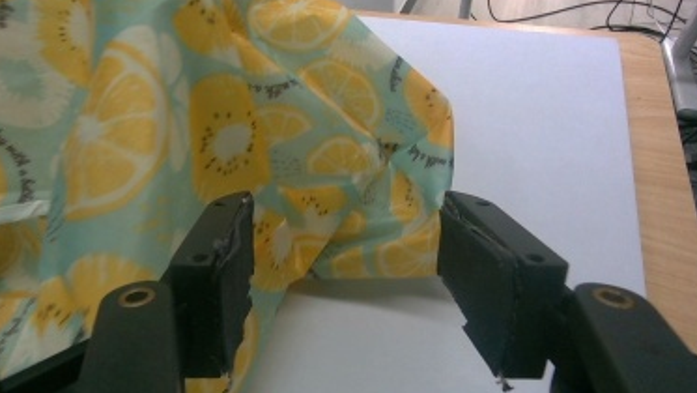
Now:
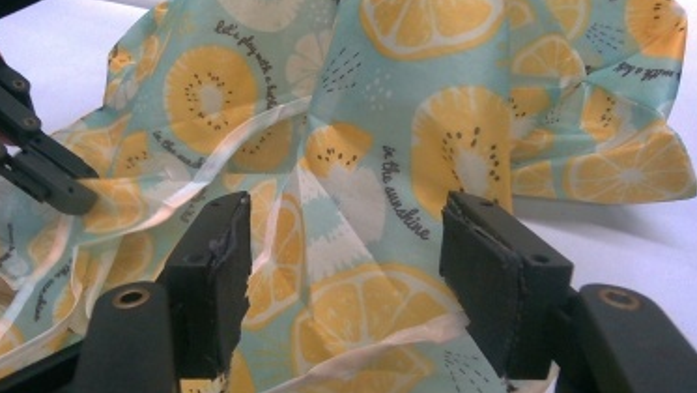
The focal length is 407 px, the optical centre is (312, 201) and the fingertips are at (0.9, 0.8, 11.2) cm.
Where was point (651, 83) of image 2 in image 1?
[431, 170]
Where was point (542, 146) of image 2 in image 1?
[358, 230]
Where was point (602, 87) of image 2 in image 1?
[401, 168]
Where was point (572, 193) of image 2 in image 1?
[385, 275]
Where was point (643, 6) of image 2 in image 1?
[418, 96]
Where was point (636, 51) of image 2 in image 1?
[425, 133]
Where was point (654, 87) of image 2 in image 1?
[433, 175]
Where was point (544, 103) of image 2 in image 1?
[342, 199]
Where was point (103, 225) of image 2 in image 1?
out of view
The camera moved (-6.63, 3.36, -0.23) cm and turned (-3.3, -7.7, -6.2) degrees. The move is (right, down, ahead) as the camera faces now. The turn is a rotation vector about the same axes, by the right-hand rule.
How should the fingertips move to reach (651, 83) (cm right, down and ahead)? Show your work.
Match in image 1: (431, 170)
Lens distortion: small
Corrected for the turn = (431, 170) rotated by (3.3, 7.7, 6.2) degrees = (498, 161)
Disparity in x = 498 − 651 = -153 px
Pixels from centre = 498 − 312 = 186 px
Depth = (focal length × move right − pixels from centre × move ahead) ÷ disparity = (407 × (-6.63) − 186 × (-0.23)) ÷ (-153) = (-2698.41 − (-42.78)) ÷ (-153) = -2655.63 ÷ (-153) = 17.4 cm
Right of the camera ≈ 14.7 cm
Down from the camera ≈ -5.1 cm
From the fingertips = (right, down, depth) − fingertips = (14.7, -5.1, 17.4) − (0.9, 0.8, 11.2) = (13.8, -5.9, 6.2) cm
Between the fingers? no
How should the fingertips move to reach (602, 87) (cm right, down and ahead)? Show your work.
Match in image 1: (401, 168)
Lens distortion: small
Corrected for the turn = (401, 168) rotated by (3.3, 7.7, 6.2) degrees = (466, 156)
Disparity in x = 466 − 602 = -136 px
Pixels from centre = 466 − 312 = 154 px
Depth = (focal length × move right − pixels from centre × move ahead) ÷ disparity = (407 × (-6.63) − 154 × (-0.23)) ÷ (-136) = (-2698.41 − (-35.42)) ÷ (-136) = -2662.99 ÷ (-136) = 19.6 cm
Right of the camera ≈ 14.2 cm
Down from the camera ≈ -5.6 cm
From the fingertips = (right, down, depth) − fingertips = (14.2, -5.6, 19.6) − (0.9, 0.8, 11.2) = (13.3, -6.4, 8.4) cm
Between the fingers? no
